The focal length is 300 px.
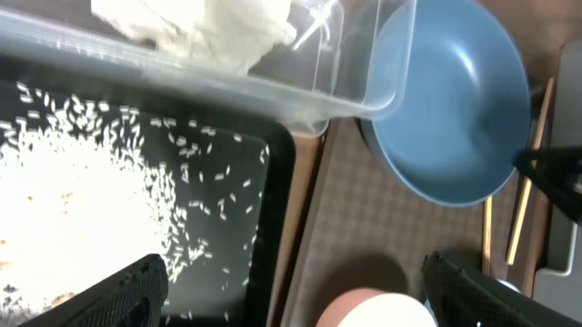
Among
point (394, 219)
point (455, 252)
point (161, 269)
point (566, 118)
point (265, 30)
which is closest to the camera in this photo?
point (161, 269)

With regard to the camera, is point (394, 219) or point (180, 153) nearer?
point (180, 153)

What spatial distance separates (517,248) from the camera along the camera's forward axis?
1.209 feet

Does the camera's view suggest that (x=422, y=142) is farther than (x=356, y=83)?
Yes

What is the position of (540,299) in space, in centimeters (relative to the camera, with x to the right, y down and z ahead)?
(31.1, 17.0, 36.8)

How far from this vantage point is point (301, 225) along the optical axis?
274mm

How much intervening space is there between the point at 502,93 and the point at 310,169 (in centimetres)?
23.4

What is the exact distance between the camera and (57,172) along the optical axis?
0.211m

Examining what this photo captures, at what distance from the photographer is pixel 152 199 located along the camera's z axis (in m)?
0.232

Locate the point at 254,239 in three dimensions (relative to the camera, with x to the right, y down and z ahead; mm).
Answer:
(-34, 66, 259)

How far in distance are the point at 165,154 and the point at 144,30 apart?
0.093 m

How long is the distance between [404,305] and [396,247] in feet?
0.214

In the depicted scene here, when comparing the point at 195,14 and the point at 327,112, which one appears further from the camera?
the point at 195,14

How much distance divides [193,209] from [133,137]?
7.3 centimetres

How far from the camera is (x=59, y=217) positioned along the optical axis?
211mm

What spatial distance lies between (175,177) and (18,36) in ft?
0.420

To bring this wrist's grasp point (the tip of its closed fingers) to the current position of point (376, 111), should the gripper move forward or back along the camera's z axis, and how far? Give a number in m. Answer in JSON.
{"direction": "forward", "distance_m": 0.088}

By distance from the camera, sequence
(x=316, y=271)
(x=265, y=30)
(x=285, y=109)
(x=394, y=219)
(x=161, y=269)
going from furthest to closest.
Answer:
(x=394, y=219), (x=316, y=271), (x=265, y=30), (x=285, y=109), (x=161, y=269)

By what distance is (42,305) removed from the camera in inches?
8.13

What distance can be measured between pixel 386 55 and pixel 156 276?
190 mm

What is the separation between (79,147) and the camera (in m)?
0.216

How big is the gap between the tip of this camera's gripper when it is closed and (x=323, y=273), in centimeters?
20.0

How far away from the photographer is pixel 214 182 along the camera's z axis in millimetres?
248

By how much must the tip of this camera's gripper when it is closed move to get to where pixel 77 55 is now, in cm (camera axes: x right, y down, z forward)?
(-11.6, -9.3, 6.3)

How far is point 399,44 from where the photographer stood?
195 millimetres

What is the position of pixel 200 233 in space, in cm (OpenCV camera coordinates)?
(-7.7, 5.7, 24.3)

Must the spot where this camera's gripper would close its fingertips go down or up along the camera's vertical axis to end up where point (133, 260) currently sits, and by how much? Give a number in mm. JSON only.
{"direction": "down", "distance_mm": 40}
